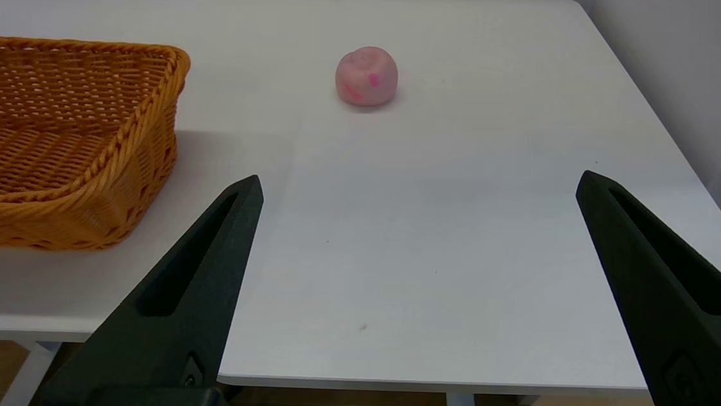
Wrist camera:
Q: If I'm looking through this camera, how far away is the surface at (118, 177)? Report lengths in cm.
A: Depth: 26.3 cm.
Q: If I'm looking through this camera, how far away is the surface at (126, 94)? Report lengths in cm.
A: Depth: 36.1 cm.
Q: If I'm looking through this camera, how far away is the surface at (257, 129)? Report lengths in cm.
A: Depth: 38.6 cm.
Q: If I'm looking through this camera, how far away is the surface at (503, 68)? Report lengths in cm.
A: Depth: 45.2 cm.
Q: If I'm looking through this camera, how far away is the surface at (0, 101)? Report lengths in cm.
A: Depth: 38.3 cm.
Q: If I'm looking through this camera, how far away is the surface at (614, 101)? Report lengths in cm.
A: Depth: 40.2 cm.
